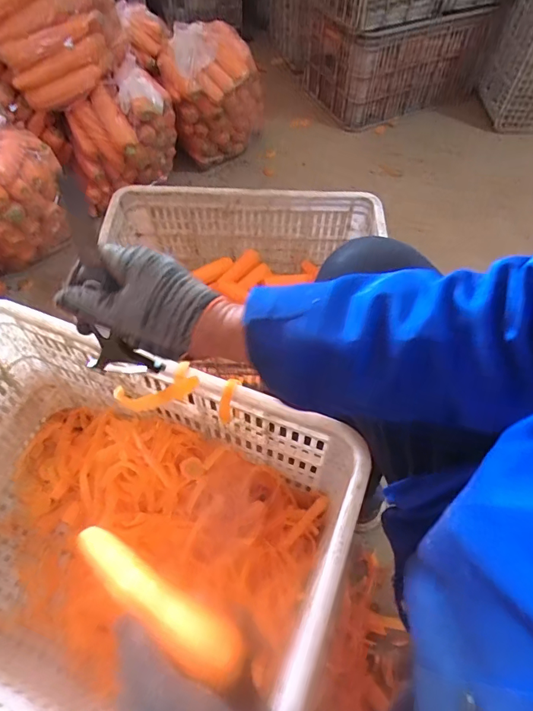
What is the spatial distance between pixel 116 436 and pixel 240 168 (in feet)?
3.24

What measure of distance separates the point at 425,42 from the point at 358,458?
1.56 metres

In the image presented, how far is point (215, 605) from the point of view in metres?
0.66

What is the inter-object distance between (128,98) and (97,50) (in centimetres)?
11.7

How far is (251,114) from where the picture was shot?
1.33 meters

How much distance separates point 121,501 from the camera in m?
0.73

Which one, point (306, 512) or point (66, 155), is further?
point (66, 155)

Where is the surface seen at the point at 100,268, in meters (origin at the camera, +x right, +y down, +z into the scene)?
(-0.140, -0.073, 0.376)

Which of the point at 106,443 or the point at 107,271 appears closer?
the point at 107,271

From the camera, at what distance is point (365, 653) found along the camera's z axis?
27.00 inches

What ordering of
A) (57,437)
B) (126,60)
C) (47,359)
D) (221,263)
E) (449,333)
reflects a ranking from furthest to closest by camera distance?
(126,60)
(221,263)
(57,437)
(47,359)
(449,333)

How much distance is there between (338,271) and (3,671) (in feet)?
2.46

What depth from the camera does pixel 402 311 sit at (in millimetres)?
326

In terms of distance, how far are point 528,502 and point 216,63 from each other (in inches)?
52.29

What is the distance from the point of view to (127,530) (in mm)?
713

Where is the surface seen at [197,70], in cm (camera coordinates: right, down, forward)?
(-18.9, -78.1, 123.0)

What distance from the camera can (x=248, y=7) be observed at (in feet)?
7.12

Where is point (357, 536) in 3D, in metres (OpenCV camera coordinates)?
(0.163, 0.325, 0.803)

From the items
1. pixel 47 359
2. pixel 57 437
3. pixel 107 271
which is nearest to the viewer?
pixel 107 271

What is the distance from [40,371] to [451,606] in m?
0.77

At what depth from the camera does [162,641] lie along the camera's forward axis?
11.22 inches

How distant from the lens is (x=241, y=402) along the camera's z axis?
59.3 centimetres

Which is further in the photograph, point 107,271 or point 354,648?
point 354,648
